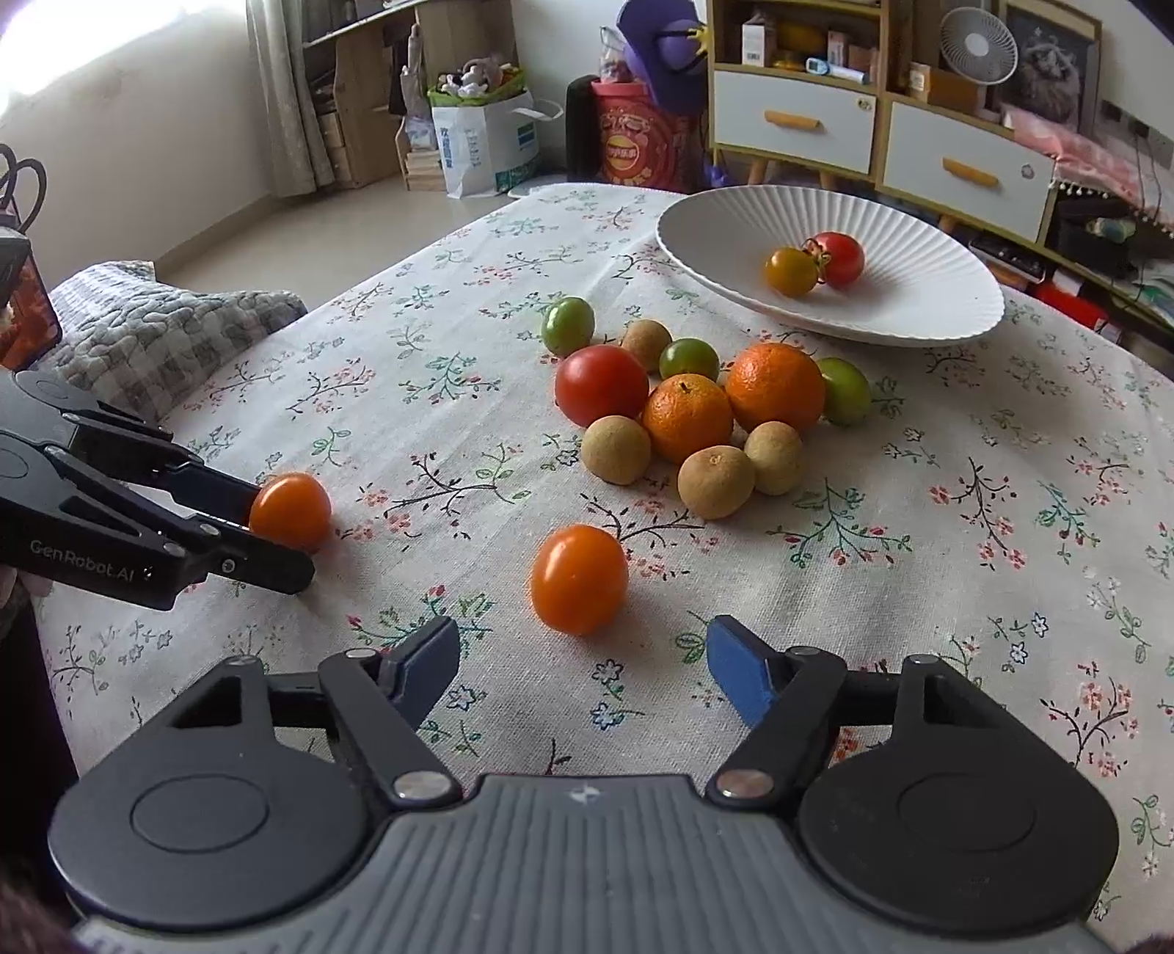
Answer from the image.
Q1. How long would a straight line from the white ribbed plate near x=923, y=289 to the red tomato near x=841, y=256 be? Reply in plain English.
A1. Straight-line distance, the white ribbed plate near x=923, y=289 to the red tomato near x=841, y=256: 55 millimeters.

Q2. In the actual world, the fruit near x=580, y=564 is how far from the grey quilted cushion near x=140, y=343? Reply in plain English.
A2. From the fruit near x=580, y=564 to the grey quilted cushion near x=140, y=343 it is 344 millimeters.

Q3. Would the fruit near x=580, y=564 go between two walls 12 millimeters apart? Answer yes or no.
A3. no

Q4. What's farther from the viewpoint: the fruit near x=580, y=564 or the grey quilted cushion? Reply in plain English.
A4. Between the fruit near x=580, y=564 and the grey quilted cushion, the more distant from the lens is the grey quilted cushion.

